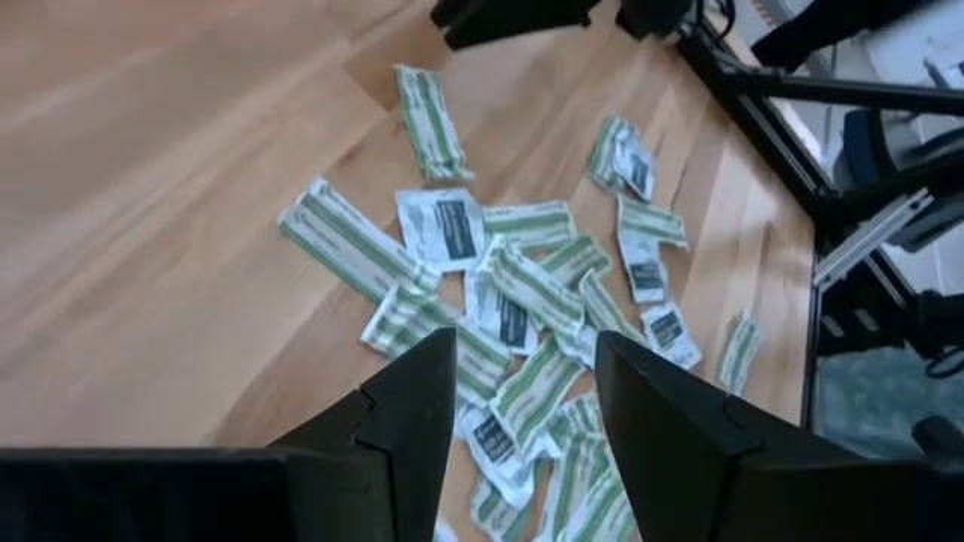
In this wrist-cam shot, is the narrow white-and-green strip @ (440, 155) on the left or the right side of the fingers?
left

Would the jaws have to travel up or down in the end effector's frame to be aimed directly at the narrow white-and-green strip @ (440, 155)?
up

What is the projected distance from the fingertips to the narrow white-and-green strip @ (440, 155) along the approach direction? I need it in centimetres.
22

